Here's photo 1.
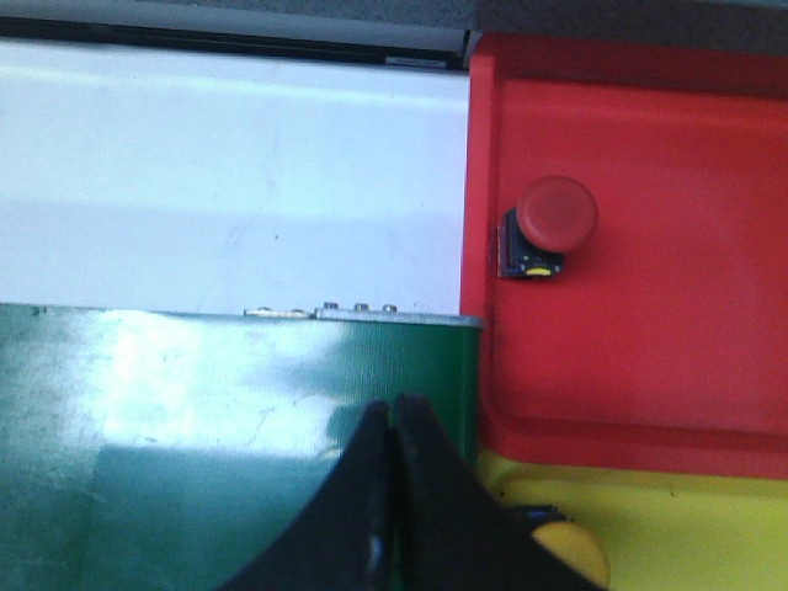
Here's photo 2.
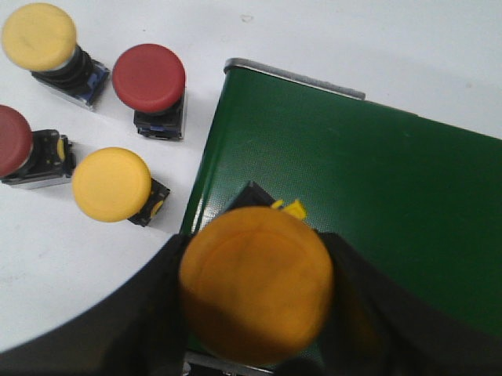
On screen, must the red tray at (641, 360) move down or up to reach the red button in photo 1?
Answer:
up
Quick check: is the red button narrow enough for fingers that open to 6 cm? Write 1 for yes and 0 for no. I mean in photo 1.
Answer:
1
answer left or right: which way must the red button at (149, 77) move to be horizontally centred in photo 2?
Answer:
right
